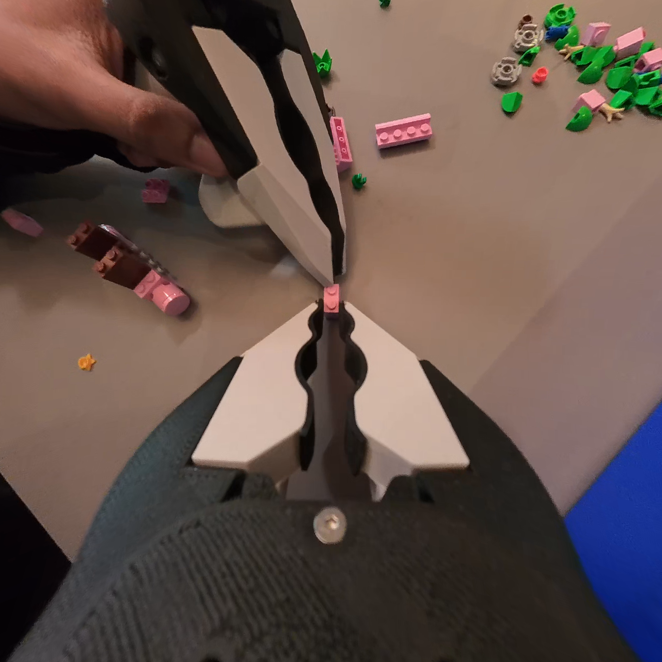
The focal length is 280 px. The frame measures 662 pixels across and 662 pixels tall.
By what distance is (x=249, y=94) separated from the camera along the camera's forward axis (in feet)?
0.338

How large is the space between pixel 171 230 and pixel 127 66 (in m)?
0.081

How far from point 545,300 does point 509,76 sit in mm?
138

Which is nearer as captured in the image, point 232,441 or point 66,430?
point 232,441

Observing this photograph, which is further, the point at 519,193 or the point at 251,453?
the point at 519,193

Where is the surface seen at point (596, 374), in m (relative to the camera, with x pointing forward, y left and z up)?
(0.141, -0.133, -0.022)

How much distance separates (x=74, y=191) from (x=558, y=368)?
325mm

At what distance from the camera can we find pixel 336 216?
0.142m

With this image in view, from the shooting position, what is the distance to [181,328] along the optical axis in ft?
0.573

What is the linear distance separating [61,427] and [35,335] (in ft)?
0.211

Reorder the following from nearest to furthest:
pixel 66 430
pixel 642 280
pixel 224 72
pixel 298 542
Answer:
pixel 298 542
pixel 224 72
pixel 642 280
pixel 66 430

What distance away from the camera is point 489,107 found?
0.561ft

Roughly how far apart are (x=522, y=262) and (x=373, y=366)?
12.1 centimetres

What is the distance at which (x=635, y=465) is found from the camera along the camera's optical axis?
0.121 metres

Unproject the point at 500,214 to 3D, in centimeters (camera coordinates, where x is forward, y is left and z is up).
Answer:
(16.0, -9.7, 6.6)

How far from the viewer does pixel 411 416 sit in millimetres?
75

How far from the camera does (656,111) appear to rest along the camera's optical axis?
155mm

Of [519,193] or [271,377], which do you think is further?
[519,193]

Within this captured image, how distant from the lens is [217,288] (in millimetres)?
176

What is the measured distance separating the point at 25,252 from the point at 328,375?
22.9cm

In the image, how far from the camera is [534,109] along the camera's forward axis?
6.57 inches

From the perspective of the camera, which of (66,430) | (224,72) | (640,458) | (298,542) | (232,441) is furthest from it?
(66,430)

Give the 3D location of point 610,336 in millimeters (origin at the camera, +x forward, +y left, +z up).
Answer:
(143, -142, -3)
